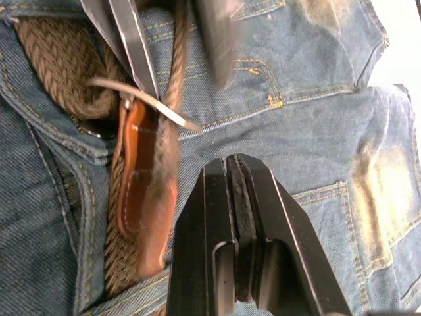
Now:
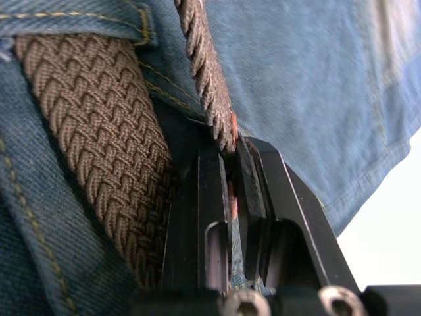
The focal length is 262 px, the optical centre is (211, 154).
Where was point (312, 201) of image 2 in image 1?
on the gripper
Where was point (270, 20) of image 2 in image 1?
hidden
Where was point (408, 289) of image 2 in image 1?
on the gripper
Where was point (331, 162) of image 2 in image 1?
out of view
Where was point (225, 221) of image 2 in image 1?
on the gripper
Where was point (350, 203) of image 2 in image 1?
out of view
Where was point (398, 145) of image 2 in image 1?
out of view
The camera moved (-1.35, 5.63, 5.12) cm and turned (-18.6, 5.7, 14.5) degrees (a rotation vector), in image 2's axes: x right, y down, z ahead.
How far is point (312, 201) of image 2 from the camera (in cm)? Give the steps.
Same point in image 1: it moves with the camera, so can't triangulate
Depth by eye ≈ 6.4 cm
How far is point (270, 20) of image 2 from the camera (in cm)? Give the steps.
Same point in image 1: hidden, so can't triangulate
Depth by eye ≈ 15.2 cm
